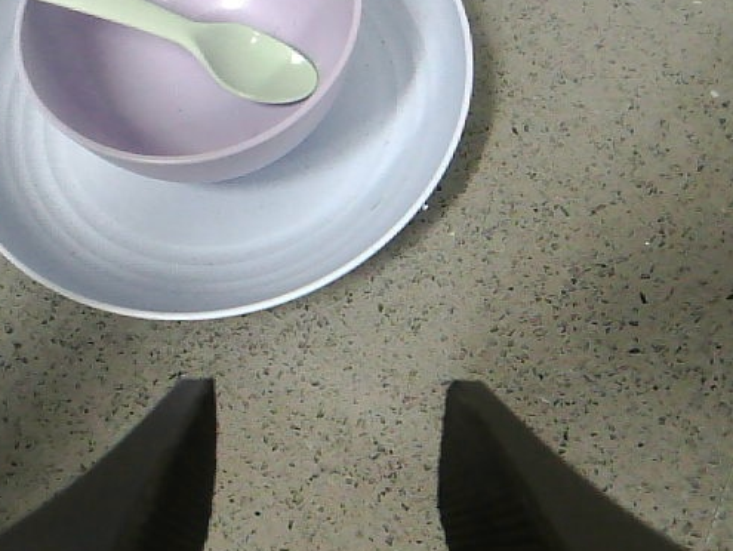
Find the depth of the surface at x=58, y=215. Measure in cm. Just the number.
29.1
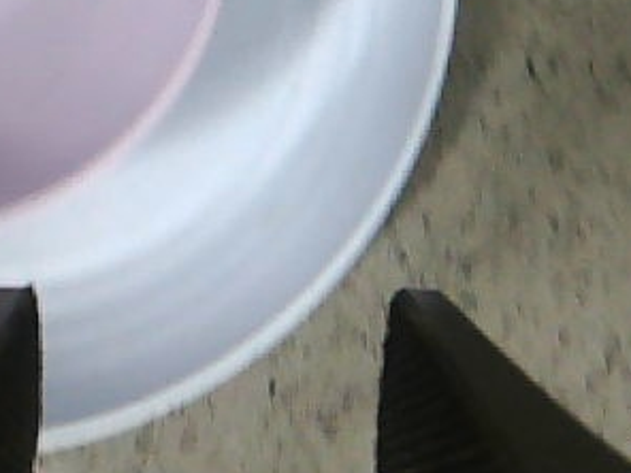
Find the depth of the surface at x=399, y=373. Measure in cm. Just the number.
11.5
